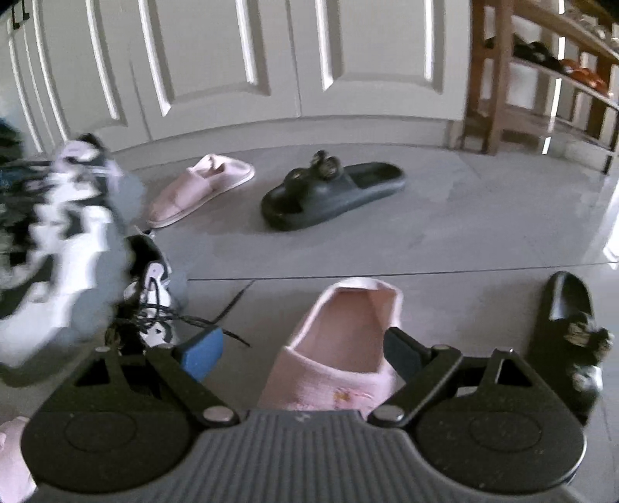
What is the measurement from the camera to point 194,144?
2.156 feet

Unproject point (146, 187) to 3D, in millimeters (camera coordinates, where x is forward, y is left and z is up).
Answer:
(604, 389, 178)

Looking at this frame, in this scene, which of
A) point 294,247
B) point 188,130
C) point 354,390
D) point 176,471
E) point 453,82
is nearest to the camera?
point 176,471

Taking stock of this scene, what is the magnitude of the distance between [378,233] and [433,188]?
0.609 ft

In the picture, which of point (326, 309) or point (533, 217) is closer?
point (326, 309)

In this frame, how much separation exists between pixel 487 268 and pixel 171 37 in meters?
0.752

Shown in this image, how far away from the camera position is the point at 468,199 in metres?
0.467

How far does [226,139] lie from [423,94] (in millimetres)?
483

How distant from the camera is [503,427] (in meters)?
0.044

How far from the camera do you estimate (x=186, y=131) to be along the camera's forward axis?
61.4 centimetres

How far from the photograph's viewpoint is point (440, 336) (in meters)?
0.287

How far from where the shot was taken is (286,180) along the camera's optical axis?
1.422 ft

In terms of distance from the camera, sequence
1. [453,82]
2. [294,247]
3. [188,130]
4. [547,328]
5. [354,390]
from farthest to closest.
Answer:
[188,130] > [453,82] > [294,247] > [547,328] > [354,390]

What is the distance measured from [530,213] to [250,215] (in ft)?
1.734

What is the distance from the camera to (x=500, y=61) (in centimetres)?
43.2

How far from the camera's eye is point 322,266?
375mm

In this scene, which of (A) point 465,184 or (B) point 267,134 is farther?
(B) point 267,134

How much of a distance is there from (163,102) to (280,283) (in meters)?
0.549

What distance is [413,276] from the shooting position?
35.0 cm

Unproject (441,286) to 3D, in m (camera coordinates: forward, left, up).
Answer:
(0.336, -0.168, -0.031)

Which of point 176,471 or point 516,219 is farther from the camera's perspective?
point 516,219

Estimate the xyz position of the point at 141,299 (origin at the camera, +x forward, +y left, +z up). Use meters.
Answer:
(0.237, 0.155, -0.036)

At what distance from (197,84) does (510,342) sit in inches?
29.20
